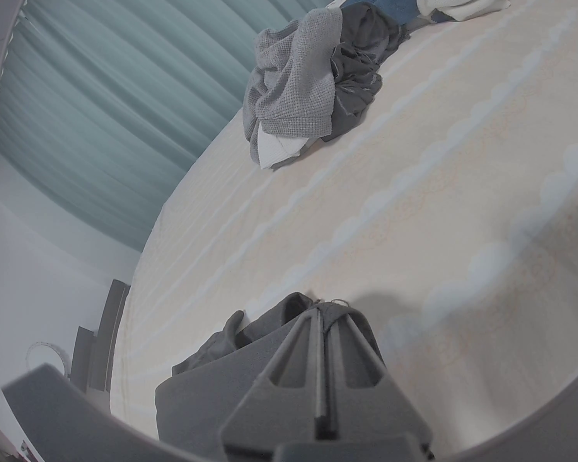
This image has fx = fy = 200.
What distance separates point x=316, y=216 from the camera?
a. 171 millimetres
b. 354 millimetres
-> a. 171 millimetres
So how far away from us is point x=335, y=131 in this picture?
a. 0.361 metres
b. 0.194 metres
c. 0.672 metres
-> b. 0.194 metres
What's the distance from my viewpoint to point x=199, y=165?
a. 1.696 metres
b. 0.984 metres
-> b. 0.984 metres
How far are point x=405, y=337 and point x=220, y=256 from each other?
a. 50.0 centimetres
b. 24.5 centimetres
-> b. 24.5 centimetres
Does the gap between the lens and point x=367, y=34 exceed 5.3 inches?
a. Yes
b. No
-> a. Yes
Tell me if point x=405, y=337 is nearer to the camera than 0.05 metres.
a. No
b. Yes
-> a. No
